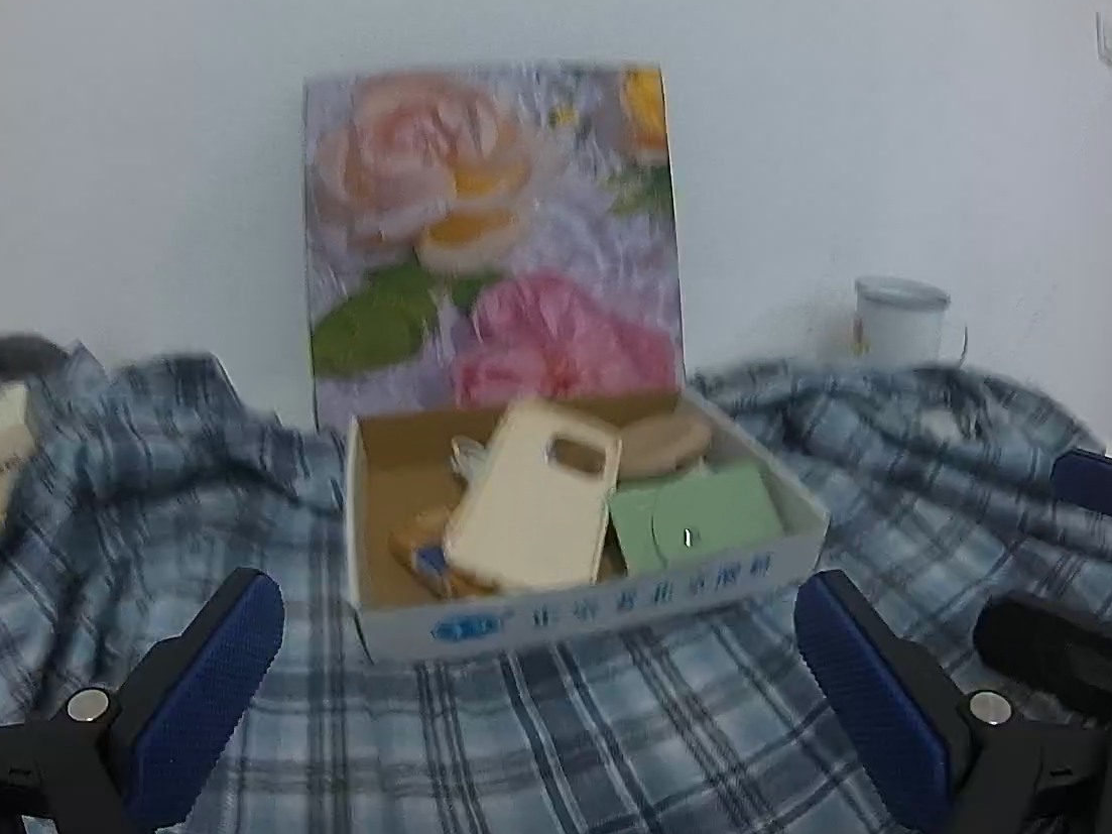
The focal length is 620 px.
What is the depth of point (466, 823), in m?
0.18
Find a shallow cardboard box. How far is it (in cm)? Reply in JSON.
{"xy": [397, 471], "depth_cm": 40.1}
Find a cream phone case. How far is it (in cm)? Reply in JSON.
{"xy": [531, 525], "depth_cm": 30.2}
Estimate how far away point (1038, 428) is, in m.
0.41
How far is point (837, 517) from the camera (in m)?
0.36
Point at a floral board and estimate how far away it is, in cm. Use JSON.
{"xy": [487, 216], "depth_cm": 46.4}
